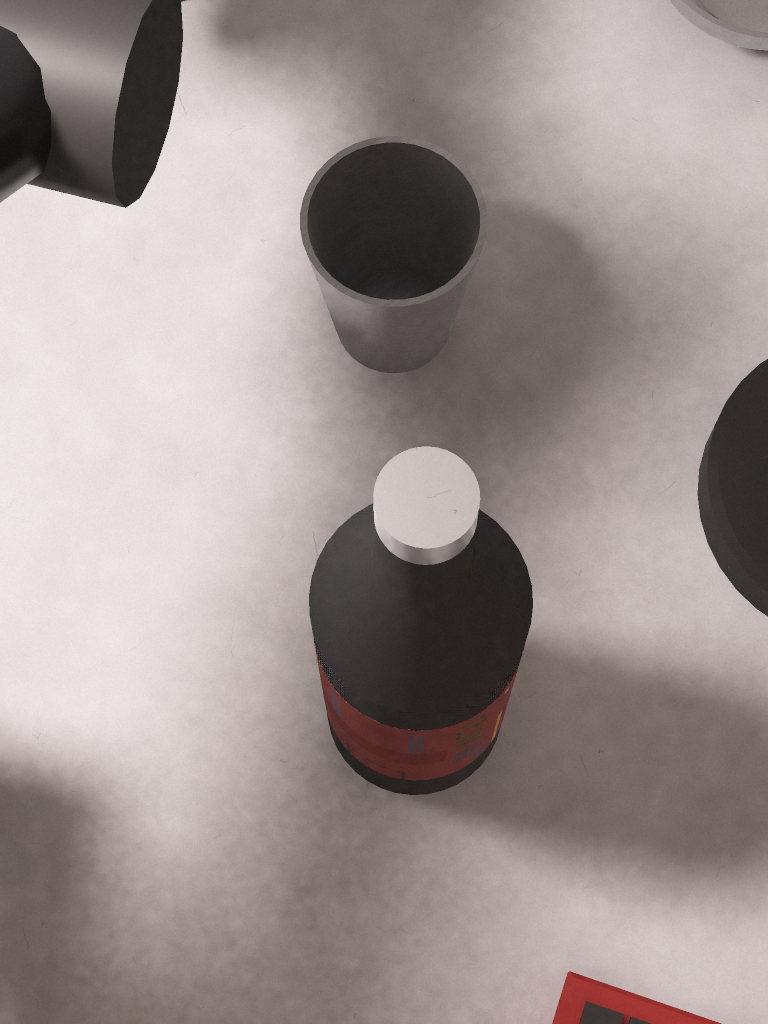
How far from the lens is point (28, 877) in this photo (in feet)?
2.59

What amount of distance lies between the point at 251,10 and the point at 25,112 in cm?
39.7

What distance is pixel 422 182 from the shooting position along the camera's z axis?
800mm

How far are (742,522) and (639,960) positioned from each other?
189mm

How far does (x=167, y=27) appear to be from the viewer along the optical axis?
0.58 meters

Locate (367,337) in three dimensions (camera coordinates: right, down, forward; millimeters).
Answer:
(-7, -75, 807)

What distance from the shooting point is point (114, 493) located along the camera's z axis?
841mm

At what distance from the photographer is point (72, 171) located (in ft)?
1.85

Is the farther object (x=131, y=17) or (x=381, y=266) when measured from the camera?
(x=381, y=266)

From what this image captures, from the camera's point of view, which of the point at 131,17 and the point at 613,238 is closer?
the point at 131,17

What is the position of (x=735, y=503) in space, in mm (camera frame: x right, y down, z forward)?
(151, -4, 802)

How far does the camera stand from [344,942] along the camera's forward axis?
782 mm

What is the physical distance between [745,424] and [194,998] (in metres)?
0.34

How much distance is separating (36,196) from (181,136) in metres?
0.07

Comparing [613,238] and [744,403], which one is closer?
[744,403]

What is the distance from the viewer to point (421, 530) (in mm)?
521

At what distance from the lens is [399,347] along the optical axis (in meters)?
0.81

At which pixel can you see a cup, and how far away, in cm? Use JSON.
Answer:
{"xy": [393, 247], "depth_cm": 85.2}
